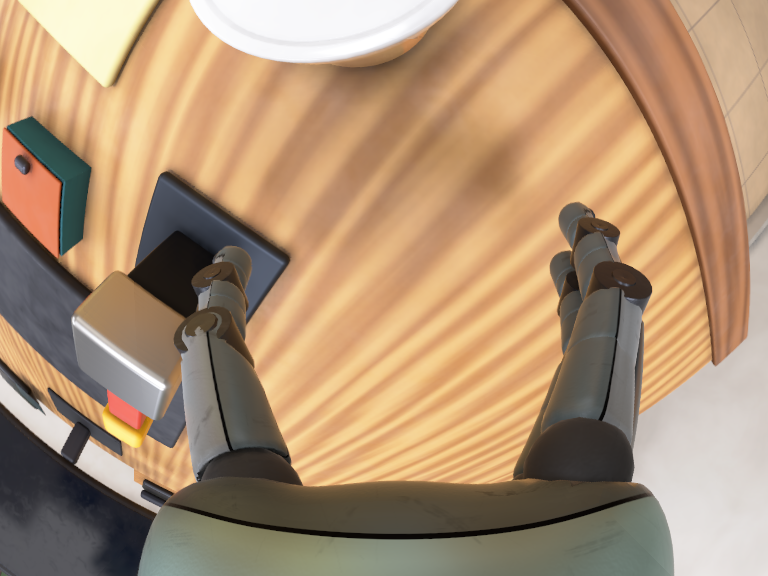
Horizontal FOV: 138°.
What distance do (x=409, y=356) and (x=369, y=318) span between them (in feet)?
0.185

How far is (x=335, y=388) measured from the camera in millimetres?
315

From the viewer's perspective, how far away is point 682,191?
0.161 meters

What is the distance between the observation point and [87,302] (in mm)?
115

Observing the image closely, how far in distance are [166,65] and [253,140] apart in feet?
0.293

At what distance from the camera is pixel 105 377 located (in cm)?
13.0

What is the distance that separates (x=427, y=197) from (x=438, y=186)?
0.010 meters

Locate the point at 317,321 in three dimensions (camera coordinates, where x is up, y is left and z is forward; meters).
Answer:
(-0.028, 0.055, 0.260)

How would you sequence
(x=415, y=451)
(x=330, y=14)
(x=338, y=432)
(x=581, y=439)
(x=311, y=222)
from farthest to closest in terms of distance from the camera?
1. (x=415, y=451)
2. (x=338, y=432)
3. (x=311, y=222)
4. (x=330, y=14)
5. (x=581, y=439)

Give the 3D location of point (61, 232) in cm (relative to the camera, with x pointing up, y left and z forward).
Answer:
(4.9, 28.5, 17.4)

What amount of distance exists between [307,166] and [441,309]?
5.73 inches

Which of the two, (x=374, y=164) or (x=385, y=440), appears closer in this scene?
(x=374, y=164)

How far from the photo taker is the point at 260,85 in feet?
0.503

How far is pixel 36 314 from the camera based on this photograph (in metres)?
0.263

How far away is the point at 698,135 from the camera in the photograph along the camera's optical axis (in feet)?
0.432

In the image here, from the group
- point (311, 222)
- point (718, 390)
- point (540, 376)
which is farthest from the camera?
point (718, 390)

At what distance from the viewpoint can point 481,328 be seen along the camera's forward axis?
25.8 cm

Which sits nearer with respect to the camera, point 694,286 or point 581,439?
point 581,439

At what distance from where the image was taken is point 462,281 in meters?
0.231

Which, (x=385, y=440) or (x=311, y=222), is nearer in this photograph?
(x=311, y=222)

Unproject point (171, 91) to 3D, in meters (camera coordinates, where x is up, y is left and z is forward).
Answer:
(0.131, 0.141, 0.150)

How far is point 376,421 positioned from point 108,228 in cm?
35.1

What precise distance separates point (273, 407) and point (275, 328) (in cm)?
13.9
